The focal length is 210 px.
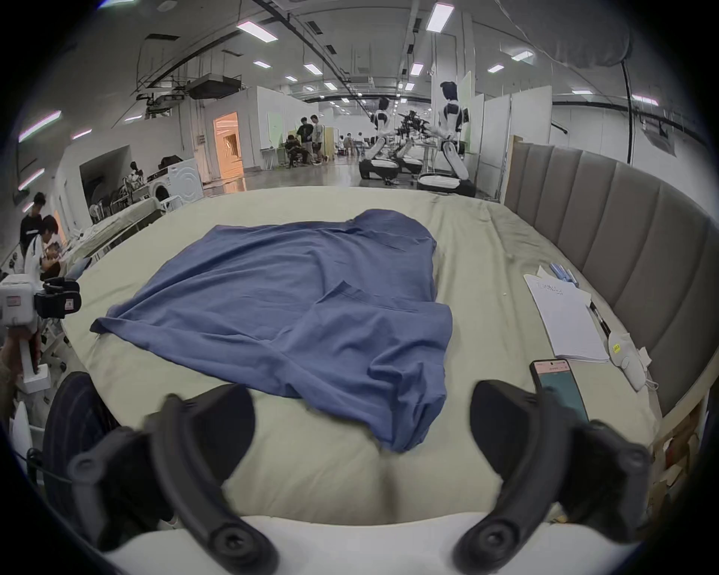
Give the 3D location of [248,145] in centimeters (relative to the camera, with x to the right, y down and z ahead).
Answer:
(-375.0, -480.2, 552.5)

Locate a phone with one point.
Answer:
(560, 386)

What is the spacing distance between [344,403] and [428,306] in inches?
6.73

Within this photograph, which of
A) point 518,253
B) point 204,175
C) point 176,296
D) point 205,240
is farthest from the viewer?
point 204,175

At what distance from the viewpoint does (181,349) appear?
0.21 m

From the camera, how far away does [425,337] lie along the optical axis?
0.767 ft

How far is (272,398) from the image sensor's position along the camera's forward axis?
191 mm

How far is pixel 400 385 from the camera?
17.8cm

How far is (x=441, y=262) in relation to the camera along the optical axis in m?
0.40

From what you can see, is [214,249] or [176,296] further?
[214,249]

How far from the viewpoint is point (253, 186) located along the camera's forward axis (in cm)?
394.5

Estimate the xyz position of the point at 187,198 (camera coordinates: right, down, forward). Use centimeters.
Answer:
(-231.5, -119.7, 209.0)

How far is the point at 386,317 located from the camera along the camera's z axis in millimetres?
258

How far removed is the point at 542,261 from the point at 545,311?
9.09 inches

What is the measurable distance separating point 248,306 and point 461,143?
2757mm

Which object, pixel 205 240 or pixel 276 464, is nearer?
pixel 276 464

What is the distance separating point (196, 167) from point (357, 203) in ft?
9.84

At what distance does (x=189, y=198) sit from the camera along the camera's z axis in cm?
211.9
